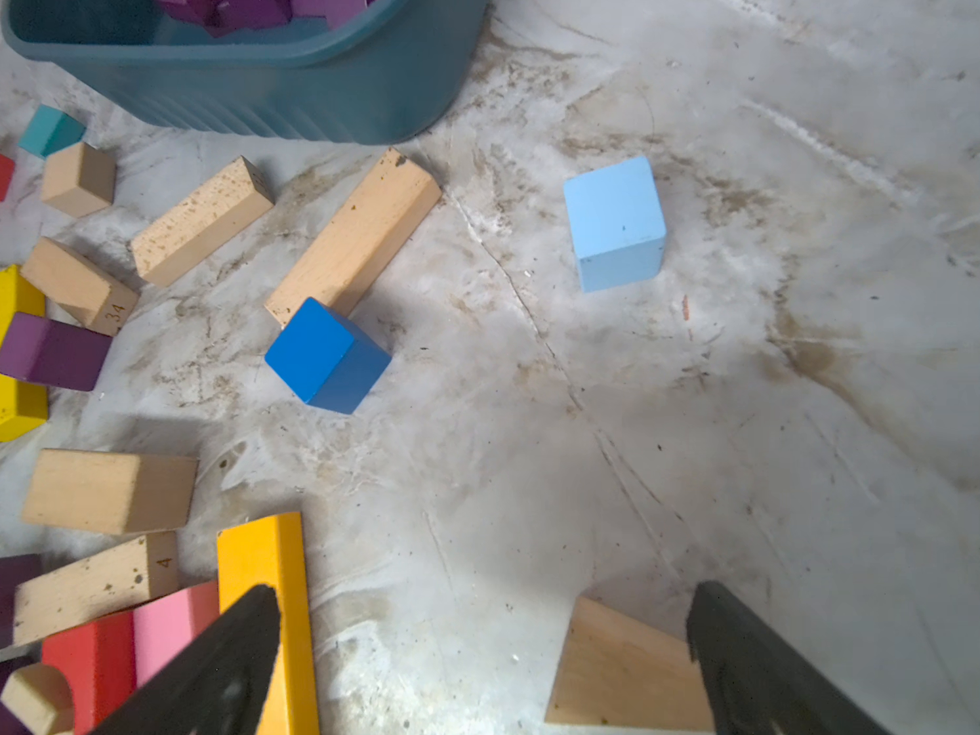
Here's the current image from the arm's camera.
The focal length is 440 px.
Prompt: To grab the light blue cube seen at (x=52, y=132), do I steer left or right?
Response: Looks like left.

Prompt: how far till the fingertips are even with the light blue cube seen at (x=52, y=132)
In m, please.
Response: Looks like 0.240 m.

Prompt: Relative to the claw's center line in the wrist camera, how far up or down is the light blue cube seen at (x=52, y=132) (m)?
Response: It's 0.081 m up.

